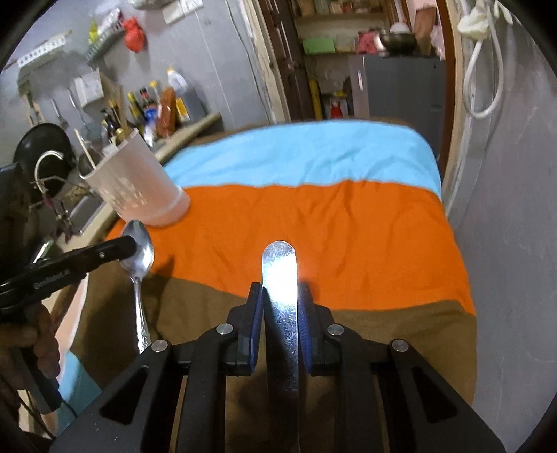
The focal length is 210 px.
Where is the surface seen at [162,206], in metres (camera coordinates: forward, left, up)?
(0.260, 0.154, 0.036)

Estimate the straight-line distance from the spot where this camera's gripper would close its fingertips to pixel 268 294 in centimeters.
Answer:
1.7

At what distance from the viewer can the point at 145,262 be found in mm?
178

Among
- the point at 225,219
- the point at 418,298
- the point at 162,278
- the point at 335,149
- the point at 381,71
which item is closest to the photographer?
the point at 418,298

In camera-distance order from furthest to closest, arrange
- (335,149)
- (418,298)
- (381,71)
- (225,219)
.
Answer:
1. (381,71)
2. (335,149)
3. (225,219)
4. (418,298)

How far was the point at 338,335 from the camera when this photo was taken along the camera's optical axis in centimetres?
7.2

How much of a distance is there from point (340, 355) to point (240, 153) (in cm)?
33.5

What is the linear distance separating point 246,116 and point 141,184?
64.1cm

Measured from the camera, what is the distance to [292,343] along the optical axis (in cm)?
10.5

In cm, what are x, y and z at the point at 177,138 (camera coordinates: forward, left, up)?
(62.0, 33.5, 31.9)

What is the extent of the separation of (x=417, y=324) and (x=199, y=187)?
1.061 feet

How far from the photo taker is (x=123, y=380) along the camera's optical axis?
4.3 centimetres

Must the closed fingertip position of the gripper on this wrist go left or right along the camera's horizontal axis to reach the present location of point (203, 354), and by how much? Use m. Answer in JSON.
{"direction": "left", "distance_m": 0.026}

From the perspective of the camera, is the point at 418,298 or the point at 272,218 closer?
the point at 418,298

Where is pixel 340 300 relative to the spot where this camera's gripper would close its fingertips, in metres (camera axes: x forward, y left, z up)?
(0.024, -0.048, -0.015)

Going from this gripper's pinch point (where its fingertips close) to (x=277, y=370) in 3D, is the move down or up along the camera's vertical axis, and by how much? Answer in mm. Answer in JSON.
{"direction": "down", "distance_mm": 39}

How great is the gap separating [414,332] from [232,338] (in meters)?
0.13

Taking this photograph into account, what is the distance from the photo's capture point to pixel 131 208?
25.9cm

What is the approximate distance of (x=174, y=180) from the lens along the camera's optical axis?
341 millimetres

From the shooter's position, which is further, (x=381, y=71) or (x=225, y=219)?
(x=381, y=71)

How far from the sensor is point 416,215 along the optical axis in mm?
191

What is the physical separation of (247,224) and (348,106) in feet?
5.49

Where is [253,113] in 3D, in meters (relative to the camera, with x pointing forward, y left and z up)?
(0.718, 0.087, 0.453)

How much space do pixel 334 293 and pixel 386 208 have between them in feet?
0.37

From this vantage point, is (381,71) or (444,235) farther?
(381,71)

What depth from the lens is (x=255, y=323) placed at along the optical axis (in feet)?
0.27

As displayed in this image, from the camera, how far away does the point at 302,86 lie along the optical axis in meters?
1.23
